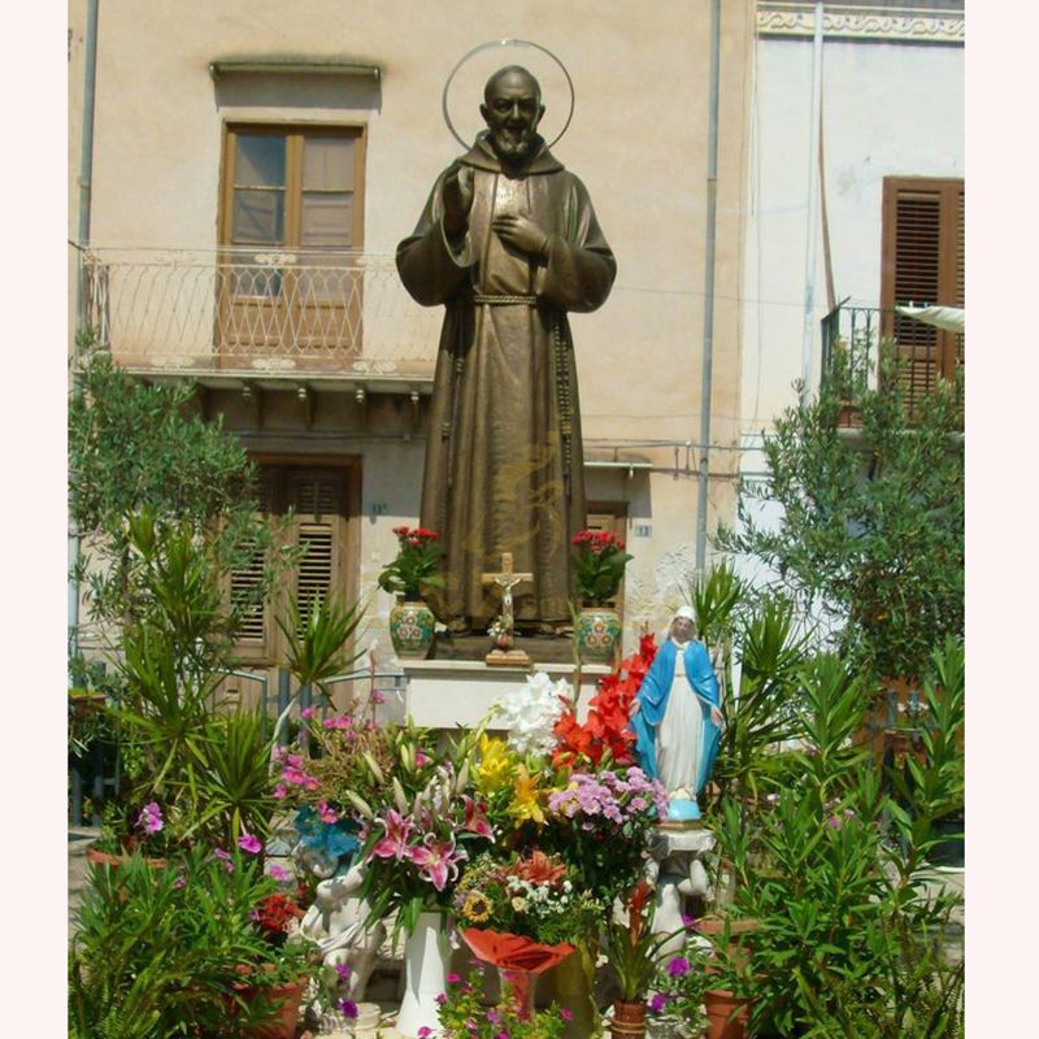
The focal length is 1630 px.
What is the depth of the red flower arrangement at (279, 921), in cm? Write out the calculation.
Opposite edges: (291, 898), (264, 939)
Physical span ≈ 18.1 cm
Span in pixels = √((291 − 264)² + (939 − 898)²) = 49 px
Distance from the camera = focal length × physical span / span in pixels = 1630 × 18.1 / 49 = 602.1 cm
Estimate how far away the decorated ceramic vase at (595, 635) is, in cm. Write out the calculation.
Opposite edges: (598, 607), (598, 664)
Physical span ≈ 24.8 cm
Span in pixels = 664 − 607 = 57 px
Distance from the camera = focal length × physical span / span in pixels = 1630 × 24.8 / 57 = 709.2 cm
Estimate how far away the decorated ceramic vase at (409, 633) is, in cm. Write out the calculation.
Opposite edges: (412, 601), (412, 659)
Physical span ≈ 25.7 cm
Span in pixels = 659 − 601 = 58 px
Distance from the camera = focal length × physical span / span in pixels = 1630 × 25.7 / 58 = 722.3 cm
